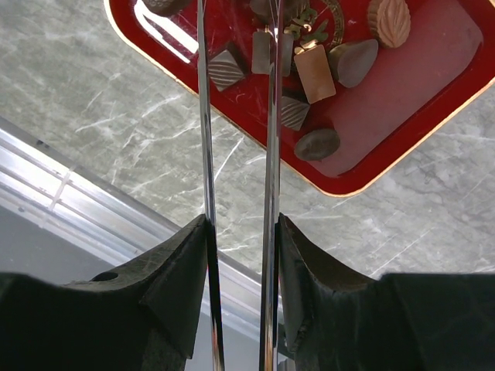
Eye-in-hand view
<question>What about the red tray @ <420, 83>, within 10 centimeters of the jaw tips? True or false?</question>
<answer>False.</answer>
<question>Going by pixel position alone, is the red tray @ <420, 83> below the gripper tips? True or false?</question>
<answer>False.</answer>
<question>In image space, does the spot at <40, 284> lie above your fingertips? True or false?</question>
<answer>False.</answer>
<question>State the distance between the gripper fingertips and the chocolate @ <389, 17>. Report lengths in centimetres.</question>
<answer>16.2 centimeters.</answer>
